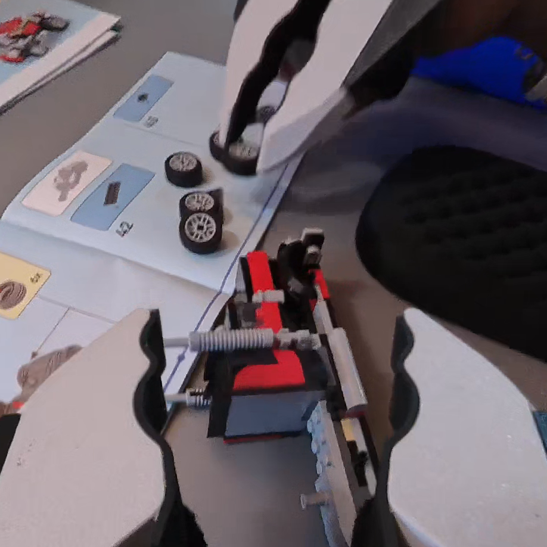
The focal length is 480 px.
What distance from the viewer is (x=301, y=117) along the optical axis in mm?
232

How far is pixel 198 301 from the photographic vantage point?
225 millimetres

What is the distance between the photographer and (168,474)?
73mm

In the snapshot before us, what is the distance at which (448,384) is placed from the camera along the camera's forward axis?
3.67 inches

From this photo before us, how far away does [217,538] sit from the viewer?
15.8 cm

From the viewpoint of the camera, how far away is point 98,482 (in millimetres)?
71

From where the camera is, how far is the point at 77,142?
0.301 m
